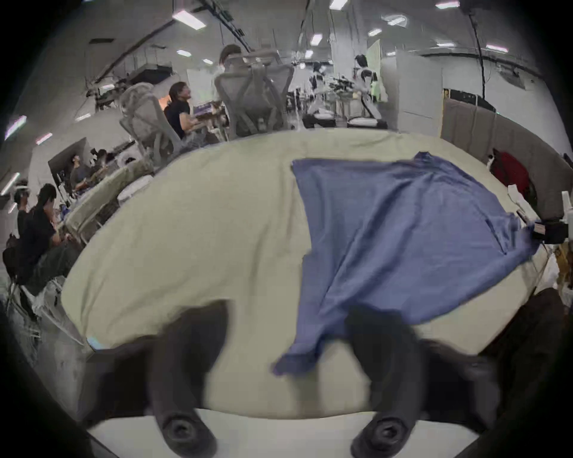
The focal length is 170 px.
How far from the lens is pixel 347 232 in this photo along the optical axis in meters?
0.25

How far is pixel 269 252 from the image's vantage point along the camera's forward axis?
23.7 centimetres

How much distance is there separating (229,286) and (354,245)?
17.8 centimetres

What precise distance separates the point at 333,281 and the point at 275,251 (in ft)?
0.30

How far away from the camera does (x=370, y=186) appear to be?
329 mm

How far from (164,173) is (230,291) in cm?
87.1

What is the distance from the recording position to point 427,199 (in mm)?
282

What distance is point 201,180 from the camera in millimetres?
489

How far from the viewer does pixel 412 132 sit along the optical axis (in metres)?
2.23

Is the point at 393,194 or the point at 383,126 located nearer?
the point at 393,194

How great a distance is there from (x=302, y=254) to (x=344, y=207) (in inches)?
4.94

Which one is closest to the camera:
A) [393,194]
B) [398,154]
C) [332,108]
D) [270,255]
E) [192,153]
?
[270,255]

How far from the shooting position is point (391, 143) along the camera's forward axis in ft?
2.02

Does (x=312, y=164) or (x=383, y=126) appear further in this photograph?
(x=383, y=126)

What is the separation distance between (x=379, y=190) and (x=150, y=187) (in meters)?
0.87

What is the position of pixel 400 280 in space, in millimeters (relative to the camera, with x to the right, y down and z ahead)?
(148, 67, 183)

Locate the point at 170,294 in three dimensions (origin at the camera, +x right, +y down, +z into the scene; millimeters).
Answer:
(-169, 95, 197)

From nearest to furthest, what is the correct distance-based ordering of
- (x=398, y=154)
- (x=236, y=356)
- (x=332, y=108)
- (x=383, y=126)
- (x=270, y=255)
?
(x=236, y=356) → (x=270, y=255) → (x=398, y=154) → (x=383, y=126) → (x=332, y=108)

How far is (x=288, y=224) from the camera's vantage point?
0.27 meters

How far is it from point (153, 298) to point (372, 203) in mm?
405

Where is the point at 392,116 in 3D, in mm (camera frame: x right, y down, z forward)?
(1987, -2123, 2317)

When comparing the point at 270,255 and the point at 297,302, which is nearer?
the point at 297,302

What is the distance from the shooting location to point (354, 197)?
1.009ft
